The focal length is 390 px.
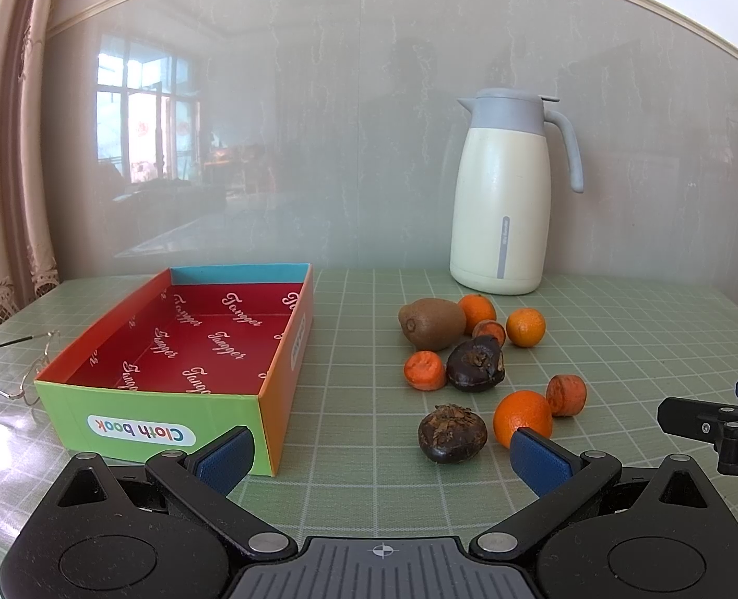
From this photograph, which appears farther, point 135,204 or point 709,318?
point 135,204

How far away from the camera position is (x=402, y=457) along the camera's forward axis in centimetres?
22.5

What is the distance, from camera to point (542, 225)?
0.462 metres

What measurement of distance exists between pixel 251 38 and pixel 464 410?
0.606 m

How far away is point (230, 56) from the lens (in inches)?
20.00

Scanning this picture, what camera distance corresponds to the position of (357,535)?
0.171 metres

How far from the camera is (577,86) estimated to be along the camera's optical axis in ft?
1.634

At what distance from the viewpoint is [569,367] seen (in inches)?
12.60

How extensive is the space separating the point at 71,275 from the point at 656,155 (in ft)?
3.749

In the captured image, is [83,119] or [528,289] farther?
[83,119]

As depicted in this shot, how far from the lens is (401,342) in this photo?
36.9cm

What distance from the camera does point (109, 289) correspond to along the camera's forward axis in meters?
0.517

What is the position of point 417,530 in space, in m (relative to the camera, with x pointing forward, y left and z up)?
(0.173, -0.024, -0.117)

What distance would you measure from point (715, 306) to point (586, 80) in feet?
1.445

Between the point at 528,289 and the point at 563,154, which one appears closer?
the point at 528,289

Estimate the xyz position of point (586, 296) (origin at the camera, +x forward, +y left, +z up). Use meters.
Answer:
(0.485, -0.302, 0.009)

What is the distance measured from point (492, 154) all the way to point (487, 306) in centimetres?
20.2
